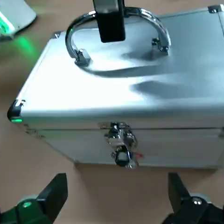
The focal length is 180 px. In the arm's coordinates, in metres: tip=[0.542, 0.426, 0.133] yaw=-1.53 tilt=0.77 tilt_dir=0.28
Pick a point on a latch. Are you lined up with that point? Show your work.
Latch: at (120, 139)
Spot straight below the gripper: (144, 202)
Gap right in the image ≈ -0.001 m
Gap up in the image ≈ 0.039 m
Image right, in the arm's axes = (cos(yaw), sin(yaw)) = (cos(-1.53), sin(-1.53)) = (0.041, -0.999)
Image up, in the arm's axes = (-sin(yaw), cos(yaw)) = (0.999, 0.041)
Move = gap right × image right + gap up × image up = -0.001 × (0.041, -0.999) + 0.039 × (0.999, 0.041) = (0.039, 0.003) m
Goal = tip + move = (0.542, 0.426) + (0.039, 0.003) = (0.581, 0.429) m
Length of the move = √(0.039² + 0.003²) = 0.039 m
Lined up (within 0.02 m)? 0.039 ≥ 0.02, so no
